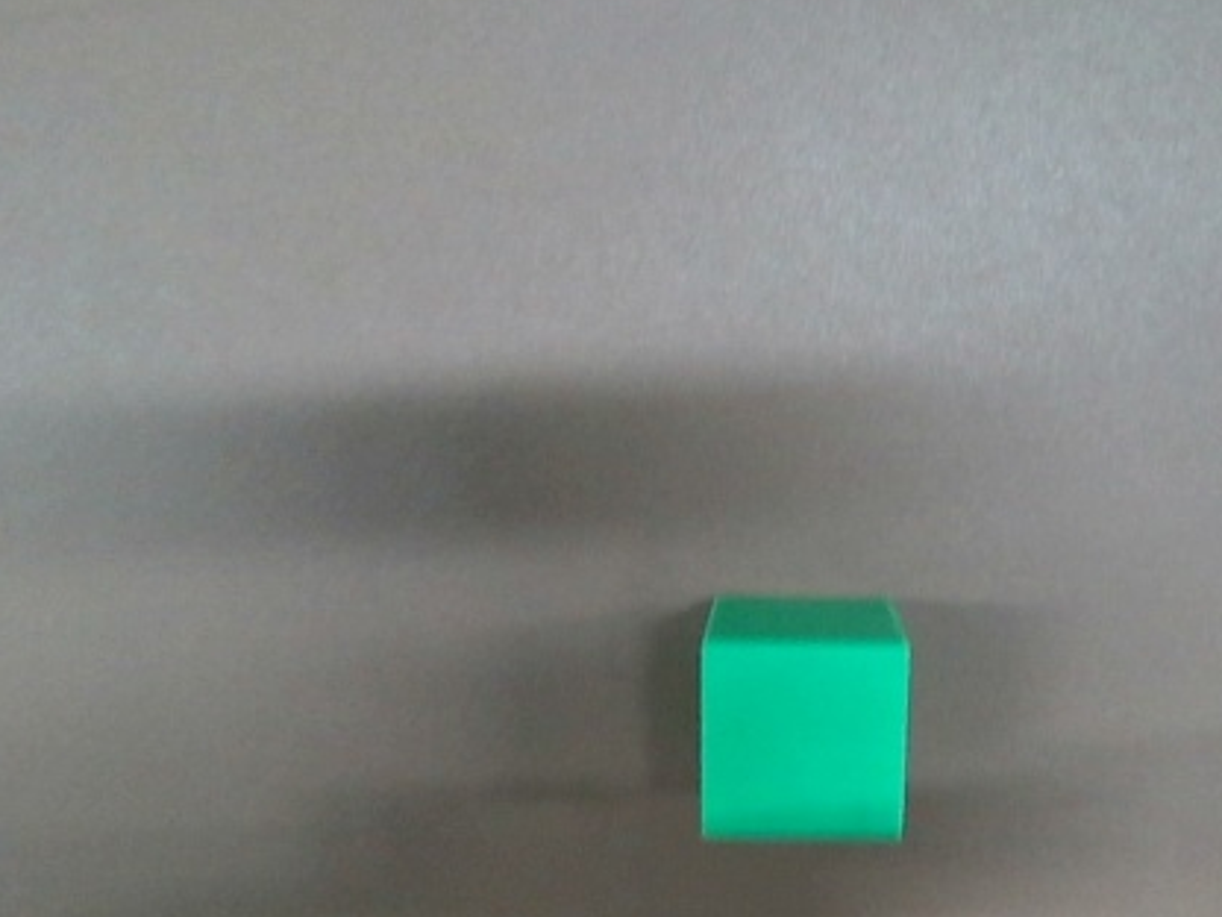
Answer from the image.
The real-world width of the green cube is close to 0.034 m.
